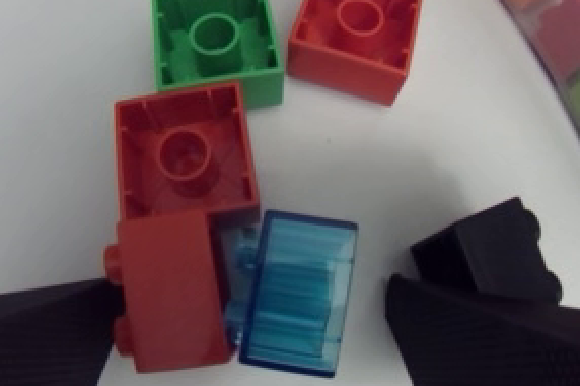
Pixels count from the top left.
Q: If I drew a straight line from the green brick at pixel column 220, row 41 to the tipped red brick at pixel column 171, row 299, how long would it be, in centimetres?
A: 7.3 centimetres
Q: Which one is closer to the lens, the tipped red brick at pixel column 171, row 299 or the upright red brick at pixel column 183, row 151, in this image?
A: the tipped red brick
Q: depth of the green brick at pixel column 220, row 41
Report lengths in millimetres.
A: 126 millimetres
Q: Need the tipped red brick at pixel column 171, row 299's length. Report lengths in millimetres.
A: 30 millimetres
